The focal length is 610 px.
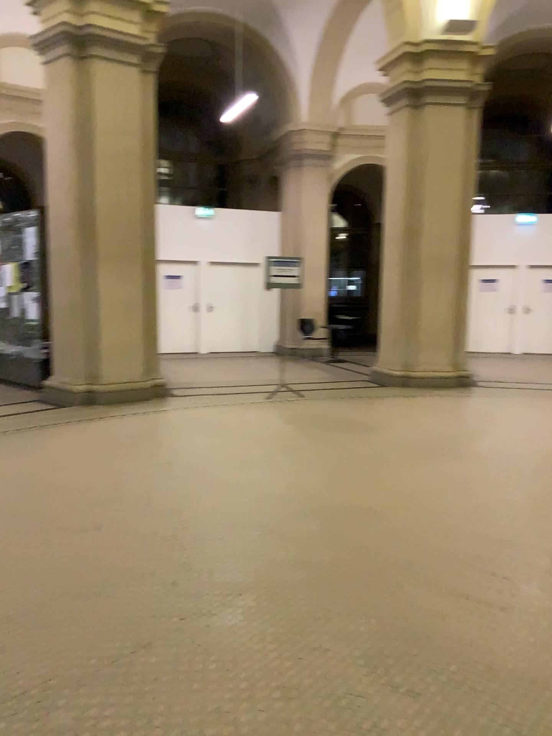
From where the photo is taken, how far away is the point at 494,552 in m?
3.28

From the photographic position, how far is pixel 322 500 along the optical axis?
4012mm

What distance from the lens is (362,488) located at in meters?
4.25

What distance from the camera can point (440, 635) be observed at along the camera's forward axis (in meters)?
2.46

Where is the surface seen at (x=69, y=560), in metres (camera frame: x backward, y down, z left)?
(-3.06, 1.01, 1.03)

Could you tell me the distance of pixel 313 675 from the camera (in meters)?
2.19

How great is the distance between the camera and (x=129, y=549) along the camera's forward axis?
3.21 m

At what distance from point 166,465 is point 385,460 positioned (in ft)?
5.71

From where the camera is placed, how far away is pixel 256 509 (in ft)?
12.6

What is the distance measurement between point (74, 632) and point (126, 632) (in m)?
0.20

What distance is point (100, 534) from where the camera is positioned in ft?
11.1

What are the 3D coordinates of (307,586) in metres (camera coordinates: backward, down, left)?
(-2.83, 1.05, -0.15)

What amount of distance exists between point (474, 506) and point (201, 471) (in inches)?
77.1

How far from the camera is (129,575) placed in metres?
2.92

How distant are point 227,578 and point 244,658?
645mm

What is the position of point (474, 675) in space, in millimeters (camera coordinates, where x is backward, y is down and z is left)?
(-2219, 1149, -726)
